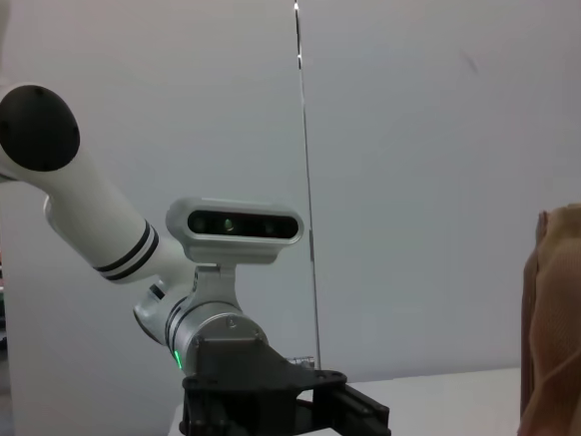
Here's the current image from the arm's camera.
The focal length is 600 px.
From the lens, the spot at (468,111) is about 83.3 cm away.
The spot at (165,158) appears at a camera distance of 80.2 cm.
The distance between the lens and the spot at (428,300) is 83.5 cm.
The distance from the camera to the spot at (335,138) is 82.0 cm.
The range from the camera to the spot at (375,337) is 83.0 cm.
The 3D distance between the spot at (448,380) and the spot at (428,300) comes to 10.9 cm.
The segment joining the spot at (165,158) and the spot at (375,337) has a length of 37.5 cm.
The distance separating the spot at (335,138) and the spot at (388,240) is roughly 15.9 cm.
